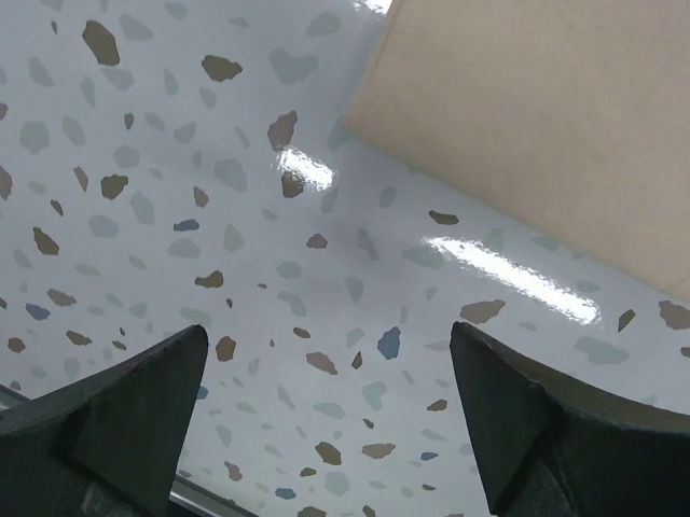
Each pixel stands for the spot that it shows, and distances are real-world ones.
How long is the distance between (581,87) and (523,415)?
0.461 ft

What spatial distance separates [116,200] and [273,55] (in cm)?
12.2

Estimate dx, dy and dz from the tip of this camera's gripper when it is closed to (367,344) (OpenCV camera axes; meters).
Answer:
(0.017, 0.022, 0.088)

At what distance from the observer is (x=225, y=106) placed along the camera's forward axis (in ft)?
0.656

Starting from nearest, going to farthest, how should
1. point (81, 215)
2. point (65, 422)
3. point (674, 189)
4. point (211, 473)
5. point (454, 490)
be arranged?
1. point (65, 422)
2. point (674, 189)
3. point (81, 215)
4. point (454, 490)
5. point (211, 473)

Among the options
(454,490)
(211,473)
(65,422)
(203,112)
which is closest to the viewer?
(65,422)

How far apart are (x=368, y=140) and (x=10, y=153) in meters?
0.205

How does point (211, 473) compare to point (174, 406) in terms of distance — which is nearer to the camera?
point (174, 406)

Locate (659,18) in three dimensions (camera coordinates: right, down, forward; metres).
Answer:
(0.114, -0.090, 0.154)

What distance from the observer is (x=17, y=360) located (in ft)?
0.994

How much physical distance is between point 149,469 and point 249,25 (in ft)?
0.576

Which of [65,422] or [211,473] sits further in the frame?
[211,473]

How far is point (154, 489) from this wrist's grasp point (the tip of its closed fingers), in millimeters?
69

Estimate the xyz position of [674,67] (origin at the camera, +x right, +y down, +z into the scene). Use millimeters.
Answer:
(123, -74, 159)

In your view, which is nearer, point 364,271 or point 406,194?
point 406,194

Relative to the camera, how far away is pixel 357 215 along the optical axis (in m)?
0.208

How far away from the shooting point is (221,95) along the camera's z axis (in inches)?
7.81

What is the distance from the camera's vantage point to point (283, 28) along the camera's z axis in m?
0.182

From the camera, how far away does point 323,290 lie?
229 millimetres

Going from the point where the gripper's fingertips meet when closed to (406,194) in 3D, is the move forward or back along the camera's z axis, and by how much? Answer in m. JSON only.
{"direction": "forward", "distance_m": 0.051}

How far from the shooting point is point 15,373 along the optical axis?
30.9 centimetres

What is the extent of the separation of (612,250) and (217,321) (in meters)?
0.213

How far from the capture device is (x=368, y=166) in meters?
0.198

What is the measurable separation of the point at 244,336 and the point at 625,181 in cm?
21.2

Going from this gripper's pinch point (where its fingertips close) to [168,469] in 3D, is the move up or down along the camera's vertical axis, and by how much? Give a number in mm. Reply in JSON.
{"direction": "down", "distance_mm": 33}

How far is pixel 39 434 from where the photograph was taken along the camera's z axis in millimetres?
67

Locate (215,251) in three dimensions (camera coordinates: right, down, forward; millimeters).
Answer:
(-76, -6, 233)
